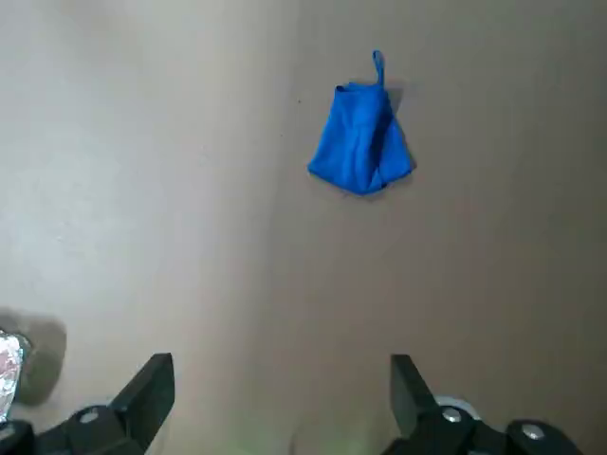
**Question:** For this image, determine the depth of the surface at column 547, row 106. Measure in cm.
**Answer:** roughly 55.0 centimeters

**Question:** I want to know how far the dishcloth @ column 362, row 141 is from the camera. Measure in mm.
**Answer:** roughly 539 millimeters

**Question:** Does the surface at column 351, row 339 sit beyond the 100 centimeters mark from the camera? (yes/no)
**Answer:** no

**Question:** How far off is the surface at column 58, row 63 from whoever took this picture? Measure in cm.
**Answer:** roughly 51.7 centimeters

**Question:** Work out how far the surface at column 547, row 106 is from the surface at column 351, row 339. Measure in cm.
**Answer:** roughly 47.2 centimeters

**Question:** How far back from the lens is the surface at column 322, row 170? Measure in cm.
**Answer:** roughly 55.0 centimeters

